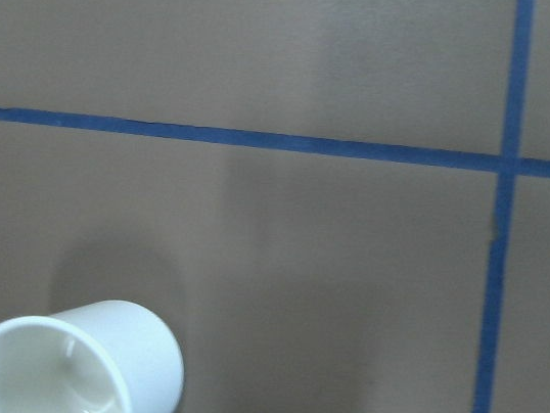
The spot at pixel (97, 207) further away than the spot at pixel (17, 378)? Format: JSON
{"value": true}
